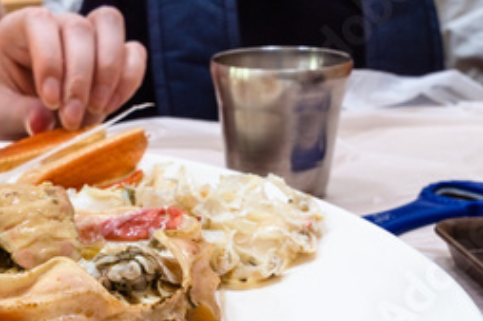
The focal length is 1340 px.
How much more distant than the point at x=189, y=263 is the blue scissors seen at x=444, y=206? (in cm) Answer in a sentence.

Taking the point at x=189, y=263 as the reference, the blue scissors seen at x=444, y=206 is farther away by 14.2 centimeters.

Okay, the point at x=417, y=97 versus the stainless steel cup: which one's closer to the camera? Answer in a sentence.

For the point at x=417, y=97 versus the stainless steel cup, closer to the camera is the stainless steel cup.

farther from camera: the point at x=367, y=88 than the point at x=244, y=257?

Yes

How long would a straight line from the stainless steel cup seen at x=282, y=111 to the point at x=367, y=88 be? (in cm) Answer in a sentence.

The stainless steel cup seen at x=282, y=111 and the point at x=367, y=88 are 22.4 centimeters apart.

